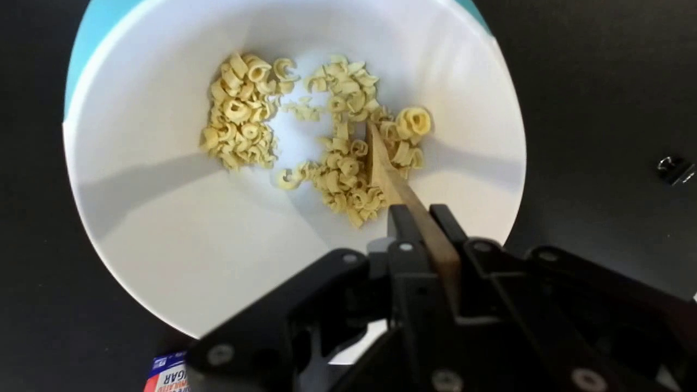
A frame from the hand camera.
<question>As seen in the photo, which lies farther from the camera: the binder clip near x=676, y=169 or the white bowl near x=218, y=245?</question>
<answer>the binder clip</answer>
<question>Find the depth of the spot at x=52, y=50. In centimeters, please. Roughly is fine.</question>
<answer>about 33 cm</answer>
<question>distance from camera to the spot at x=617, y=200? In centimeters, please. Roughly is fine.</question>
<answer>about 50 cm</answer>
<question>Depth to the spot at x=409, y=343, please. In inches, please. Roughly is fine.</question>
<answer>about 3 in</answer>
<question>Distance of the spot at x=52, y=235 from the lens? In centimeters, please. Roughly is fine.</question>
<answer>about 42 cm</answer>
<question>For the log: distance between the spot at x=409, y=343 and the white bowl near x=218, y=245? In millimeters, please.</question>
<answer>about 294 mm</answer>
